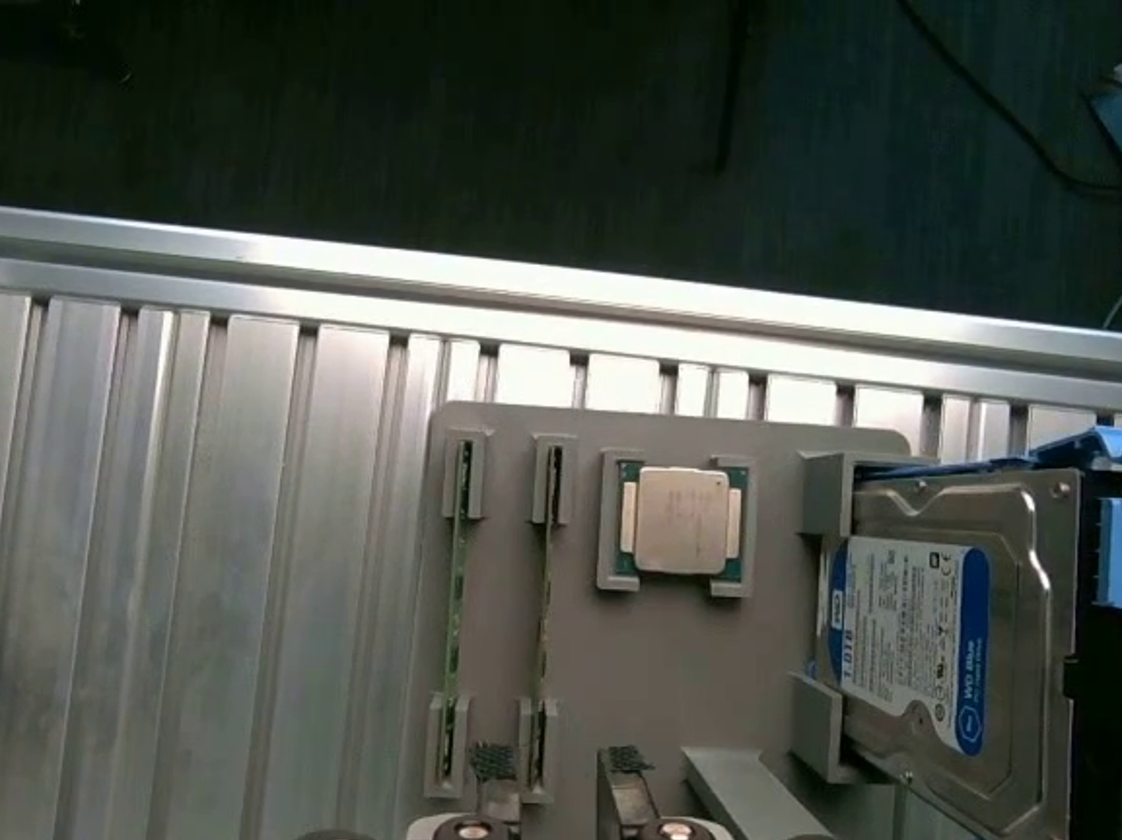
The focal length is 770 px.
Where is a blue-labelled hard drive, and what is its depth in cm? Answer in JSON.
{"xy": [932, 664], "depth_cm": 23.6}
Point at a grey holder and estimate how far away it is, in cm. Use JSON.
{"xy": [679, 681], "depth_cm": 32.5}
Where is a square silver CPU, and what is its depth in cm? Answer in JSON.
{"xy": [679, 527], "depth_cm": 31.4}
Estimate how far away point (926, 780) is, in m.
0.235
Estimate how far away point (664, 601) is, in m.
0.326
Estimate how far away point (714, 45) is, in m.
1.246
